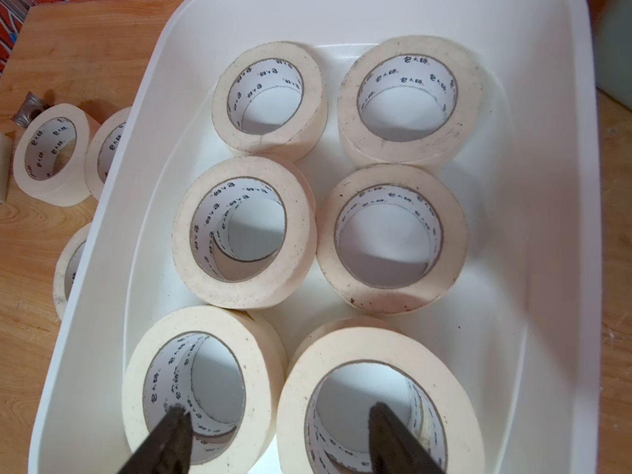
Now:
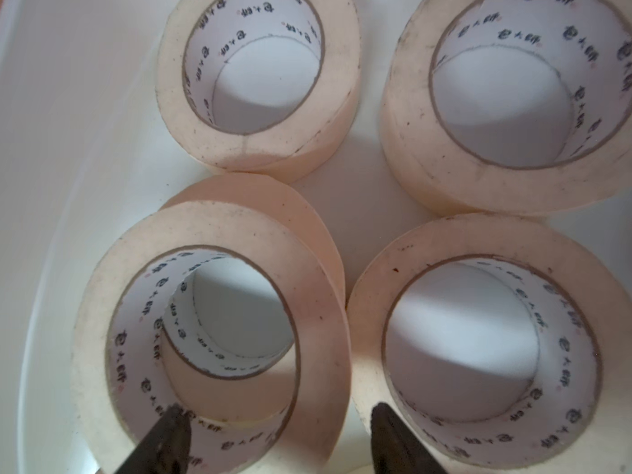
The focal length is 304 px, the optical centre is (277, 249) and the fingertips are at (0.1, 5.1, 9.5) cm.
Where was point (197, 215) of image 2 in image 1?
[238, 163]
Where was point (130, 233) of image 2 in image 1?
[203, 175]
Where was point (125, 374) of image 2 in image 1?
[198, 247]
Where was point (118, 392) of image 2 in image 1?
[195, 252]
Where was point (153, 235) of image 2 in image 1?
[215, 174]
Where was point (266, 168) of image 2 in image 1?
[273, 151]
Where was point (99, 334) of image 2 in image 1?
[186, 223]
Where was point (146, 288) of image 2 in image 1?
[209, 205]
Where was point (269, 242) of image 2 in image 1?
[273, 171]
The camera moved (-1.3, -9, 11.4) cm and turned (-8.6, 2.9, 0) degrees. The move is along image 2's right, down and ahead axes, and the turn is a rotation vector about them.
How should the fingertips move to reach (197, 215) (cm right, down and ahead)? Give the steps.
In image 1: (238, 163)
Lens distortion: small, but non-square pixels can throw off triangulation
Estimated depth ≈ 12.3 cm
Right of the camera = (x − centre x) × depth ÷ focal length = (197 − 277) × 12.3 ÷ 304 = -3.2 cm
Down from the camera = (y − centre y) × depth ÷ focal length = (215 − 249) × 12.3 ÷ 304 = -1.4 cm
Offset = (right, down, depth) − fingertips = (-3.2, -1.4, 12.3) − (0.1, 5.1, 9.5) = (-3.3, -6.5, 2.8) cm
Between the fingers? no
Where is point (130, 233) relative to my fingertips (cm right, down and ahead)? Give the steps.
In image 1: (203, 175)
Lens distortion: small, but non-square pixels can throw off triangulation
Estimated depth ≈ 13.0 cm
Right of the camera = (x − centre x) × depth ÷ focal length = (130 − 277) × 13.0 ÷ 304 = -6.3 cm
Down from the camera = (y − centre y) × depth ÷ focal length = (233 − 249) × 13.0 ÷ 304 = -0.7 cm
Offset = (right, down, depth) − fingertips = (-6.3, -0.7, 13.0) − (0.1, 5.1, 9.5) = (-6.4, -5.8, 3.5) cm
Between the fingers? no
